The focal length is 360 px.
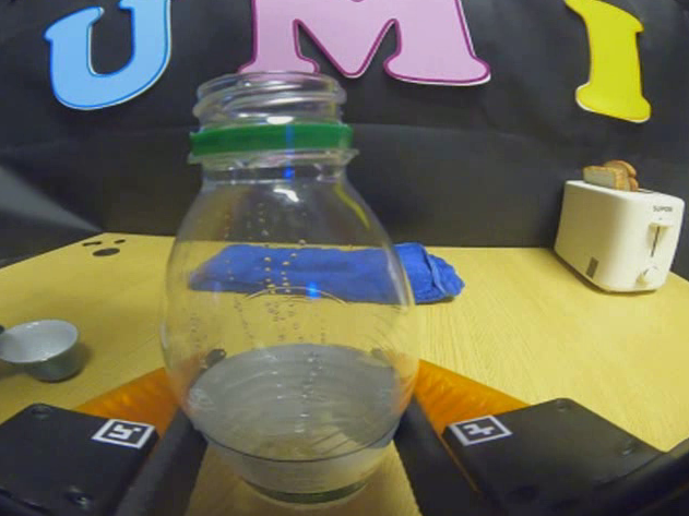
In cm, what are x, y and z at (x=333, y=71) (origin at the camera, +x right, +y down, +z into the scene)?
(-0.8, -29.7, 42.3)

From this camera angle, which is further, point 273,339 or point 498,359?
point 498,359

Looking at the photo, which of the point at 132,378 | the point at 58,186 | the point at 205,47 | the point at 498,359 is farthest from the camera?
the point at 58,186

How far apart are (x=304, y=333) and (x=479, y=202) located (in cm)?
51.9

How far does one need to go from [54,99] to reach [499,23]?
0.788 metres

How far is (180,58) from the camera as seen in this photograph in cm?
40.1

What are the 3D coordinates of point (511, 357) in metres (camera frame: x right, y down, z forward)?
(0.149, 0.101, 0.270)

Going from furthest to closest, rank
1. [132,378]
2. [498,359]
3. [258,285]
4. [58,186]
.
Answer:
[58,186]
[498,359]
[132,378]
[258,285]

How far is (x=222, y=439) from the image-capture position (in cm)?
7.8

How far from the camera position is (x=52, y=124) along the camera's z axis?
0.433 meters

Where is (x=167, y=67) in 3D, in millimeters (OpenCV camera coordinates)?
(-265, -333, 406)

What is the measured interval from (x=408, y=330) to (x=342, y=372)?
2.1cm

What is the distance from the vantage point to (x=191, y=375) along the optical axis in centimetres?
7.5

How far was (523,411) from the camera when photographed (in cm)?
8.3

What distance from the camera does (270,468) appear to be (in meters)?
0.082

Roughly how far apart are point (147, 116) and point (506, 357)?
0.607 meters

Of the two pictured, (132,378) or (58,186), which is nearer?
(132,378)

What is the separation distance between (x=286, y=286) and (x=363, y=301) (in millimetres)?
17

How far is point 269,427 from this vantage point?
7.6cm

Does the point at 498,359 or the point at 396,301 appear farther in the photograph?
the point at 498,359

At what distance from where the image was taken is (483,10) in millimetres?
361

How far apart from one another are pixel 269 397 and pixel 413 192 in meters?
0.488

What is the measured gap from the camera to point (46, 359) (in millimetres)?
176
